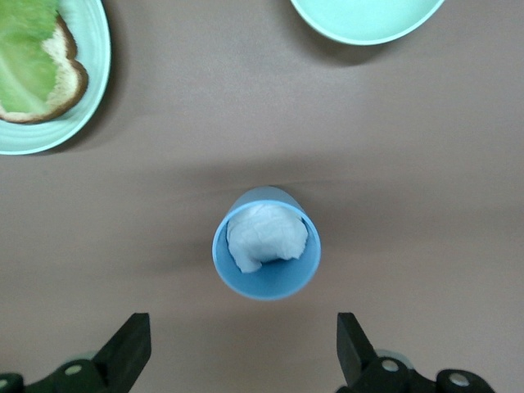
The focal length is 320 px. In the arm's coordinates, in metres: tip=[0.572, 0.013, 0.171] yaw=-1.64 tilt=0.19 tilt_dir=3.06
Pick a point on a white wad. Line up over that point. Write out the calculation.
White wad: at (265, 237)
Spot straight below the gripper: (251, 242)
Offset right in the picture ~ 0.011 m
Offset up in the picture ~ 0.004 m
Picture right, in the arm's axes = (cos(yaw), sin(yaw)) = (cos(-1.64), sin(-1.64)) = (-0.069, -0.998)
Picture up, in the arm's axes = (-sin(yaw), cos(yaw)) = (0.998, -0.069)
Move = offset right * picture right + offset up * picture up = 0.011 * (-0.069, -0.998) + 0.004 * (0.998, -0.069) = (0.003, -0.011) m
Goal = tip + move = (0.572, 0.013) + (0.003, -0.011) = (0.575, 0.002) m
Distance to move = sqrt(0.003**2 + (-0.011)**2) = 0.011 m
Lined up already (within 0.02 m)? 0.011 < 0.02, so yes
